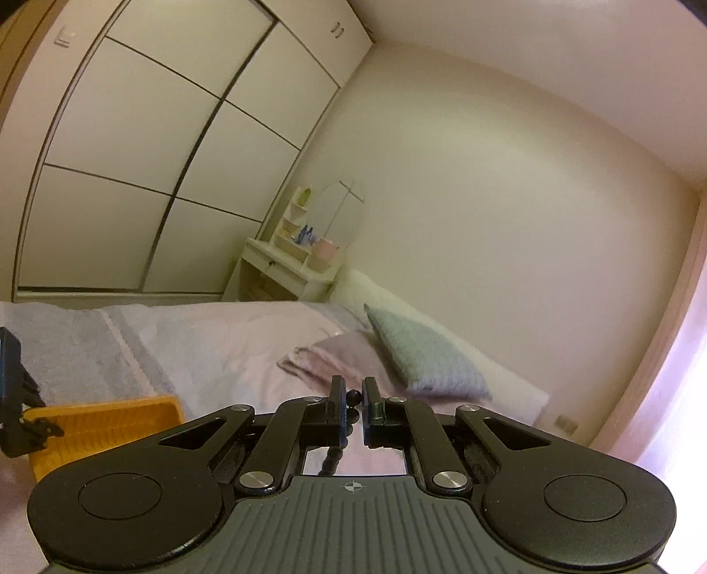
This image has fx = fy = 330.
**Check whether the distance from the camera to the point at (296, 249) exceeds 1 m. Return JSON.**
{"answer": true}

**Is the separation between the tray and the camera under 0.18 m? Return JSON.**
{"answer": false}

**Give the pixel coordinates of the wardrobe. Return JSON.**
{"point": [133, 155]}

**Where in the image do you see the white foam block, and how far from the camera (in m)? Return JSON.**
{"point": null, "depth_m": null}

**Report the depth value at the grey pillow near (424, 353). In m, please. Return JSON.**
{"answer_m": 1.01}

